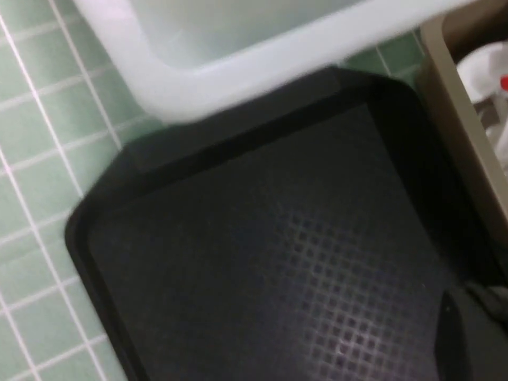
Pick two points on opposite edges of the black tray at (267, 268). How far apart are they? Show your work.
Actual size ≈ 30.8 cm
Opposite edges: (105, 327), (464, 193)
Size in pixels = √((464 − 105)² + (327 − 193)²) = 383 px
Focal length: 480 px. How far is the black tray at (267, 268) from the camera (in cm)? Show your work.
Depth = focal length × actual size ÷ size in pixels = 480 × 30.8 ÷ 383 = 38.6 cm
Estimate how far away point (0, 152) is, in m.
0.355
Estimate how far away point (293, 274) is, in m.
0.385
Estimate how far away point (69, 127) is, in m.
0.367
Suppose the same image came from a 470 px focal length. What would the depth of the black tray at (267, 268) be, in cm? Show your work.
Depth = focal length × actual size ÷ size in pixels = 470 × 30.8 ÷ 383 = 37.8 cm
